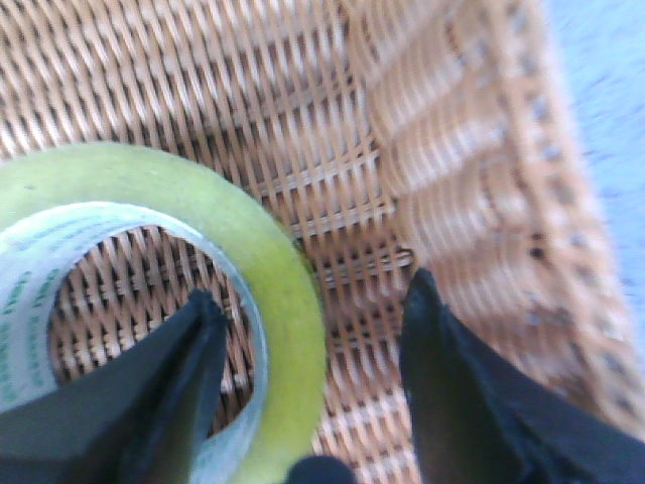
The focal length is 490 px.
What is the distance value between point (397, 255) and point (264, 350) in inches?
2.80

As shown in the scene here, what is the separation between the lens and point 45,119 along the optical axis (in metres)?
0.185

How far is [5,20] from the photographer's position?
0.185 meters

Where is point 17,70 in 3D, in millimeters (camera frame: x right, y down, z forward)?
(-115, -56, 187)

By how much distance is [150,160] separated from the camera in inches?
5.07

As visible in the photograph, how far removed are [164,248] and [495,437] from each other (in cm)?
13.7

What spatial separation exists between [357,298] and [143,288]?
0.254 feet

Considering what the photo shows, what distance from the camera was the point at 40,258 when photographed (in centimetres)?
15.3

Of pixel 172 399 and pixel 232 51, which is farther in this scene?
pixel 232 51

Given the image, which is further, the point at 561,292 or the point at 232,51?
the point at 232,51

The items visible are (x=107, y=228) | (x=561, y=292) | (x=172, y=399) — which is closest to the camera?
(x=172, y=399)

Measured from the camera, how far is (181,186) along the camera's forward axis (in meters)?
0.128

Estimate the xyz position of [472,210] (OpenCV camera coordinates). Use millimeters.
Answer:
(44, -3, 145)

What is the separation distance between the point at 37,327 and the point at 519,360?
0.511 ft

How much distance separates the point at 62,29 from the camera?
0.186 m

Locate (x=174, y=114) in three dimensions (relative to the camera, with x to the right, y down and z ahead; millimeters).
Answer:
(-56, -40, 186)

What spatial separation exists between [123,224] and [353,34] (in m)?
0.104

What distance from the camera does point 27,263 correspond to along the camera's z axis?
149 millimetres

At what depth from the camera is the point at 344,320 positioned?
18.0cm

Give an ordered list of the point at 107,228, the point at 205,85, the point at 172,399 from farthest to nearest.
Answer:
the point at 205,85
the point at 107,228
the point at 172,399

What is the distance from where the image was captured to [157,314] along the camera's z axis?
17.9cm

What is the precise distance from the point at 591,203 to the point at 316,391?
85 mm

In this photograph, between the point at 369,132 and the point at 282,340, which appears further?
the point at 369,132
